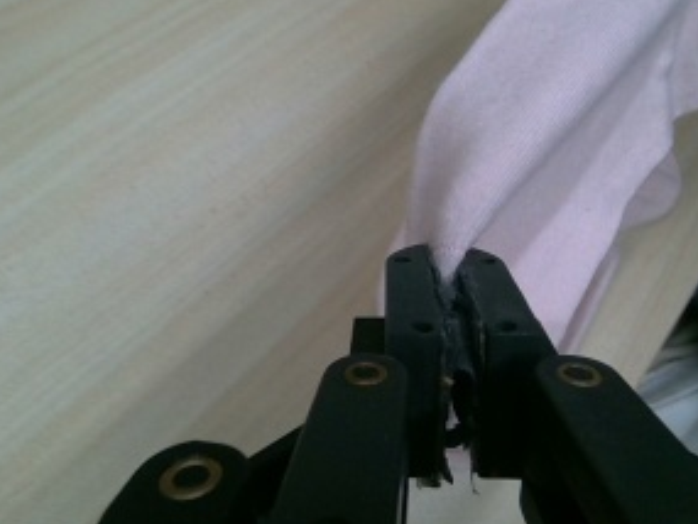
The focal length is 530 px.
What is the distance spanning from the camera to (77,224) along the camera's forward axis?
0.17 m

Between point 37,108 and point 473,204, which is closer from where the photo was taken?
point 473,204

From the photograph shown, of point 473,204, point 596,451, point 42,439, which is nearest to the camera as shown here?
point 596,451

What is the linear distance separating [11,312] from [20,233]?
2.5 cm

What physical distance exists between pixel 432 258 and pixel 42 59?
0.17 metres

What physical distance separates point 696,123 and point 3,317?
29.8 centimetres

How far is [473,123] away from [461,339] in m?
0.05

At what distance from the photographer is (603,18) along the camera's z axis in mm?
119

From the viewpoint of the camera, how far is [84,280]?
167mm

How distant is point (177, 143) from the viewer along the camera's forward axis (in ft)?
0.62

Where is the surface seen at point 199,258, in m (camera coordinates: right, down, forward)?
(-0.048, -0.001, 0.176)

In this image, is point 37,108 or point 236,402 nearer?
point 236,402

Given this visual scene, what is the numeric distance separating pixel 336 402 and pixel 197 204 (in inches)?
5.23

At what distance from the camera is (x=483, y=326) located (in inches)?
3.01

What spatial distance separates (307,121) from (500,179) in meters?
0.12

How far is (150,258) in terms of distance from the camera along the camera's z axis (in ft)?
0.57

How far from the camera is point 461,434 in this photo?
83 mm

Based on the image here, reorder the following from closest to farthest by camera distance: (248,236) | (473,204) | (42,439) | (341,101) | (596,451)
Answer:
1. (596,451)
2. (473,204)
3. (42,439)
4. (248,236)
5. (341,101)

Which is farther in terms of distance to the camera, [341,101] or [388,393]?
[341,101]

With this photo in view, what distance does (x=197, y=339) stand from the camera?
167 mm

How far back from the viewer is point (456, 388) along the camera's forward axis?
0.274 feet

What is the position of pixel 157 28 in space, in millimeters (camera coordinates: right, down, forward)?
(-71, -88, 205)

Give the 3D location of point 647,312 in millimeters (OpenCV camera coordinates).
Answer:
(122, 21, 207)
